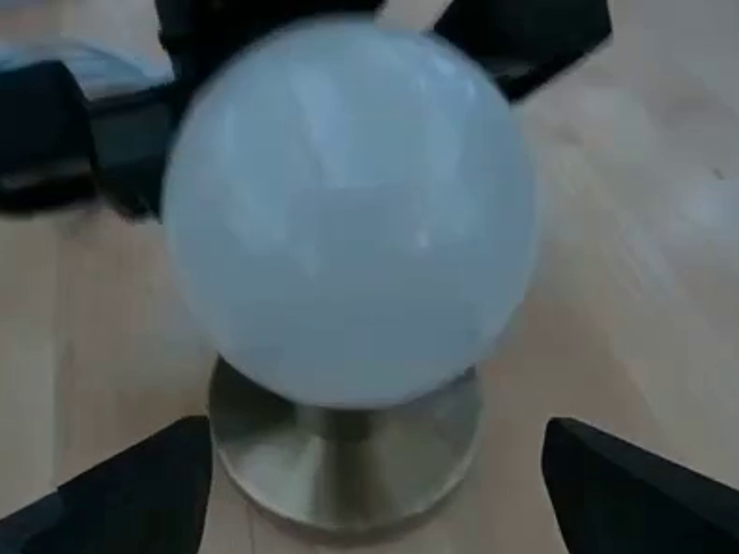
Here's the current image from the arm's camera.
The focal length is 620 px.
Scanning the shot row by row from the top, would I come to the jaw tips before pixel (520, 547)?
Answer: Yes.
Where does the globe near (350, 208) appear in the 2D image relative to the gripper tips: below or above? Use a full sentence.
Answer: In the 2D image, the globe near (350, 208) is above the gripper tips.
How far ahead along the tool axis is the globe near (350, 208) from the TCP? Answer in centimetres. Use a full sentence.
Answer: Only counting the approach direction, the globe near (350, 208) is forward of the fingertip plane by 1.8 centimeters.
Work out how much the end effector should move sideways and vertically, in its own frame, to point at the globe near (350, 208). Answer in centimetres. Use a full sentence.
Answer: The alignment correction needed for the globe near (350, 208) in the tool frame is 0.5 centimeters left and 3.9 centimeters up.
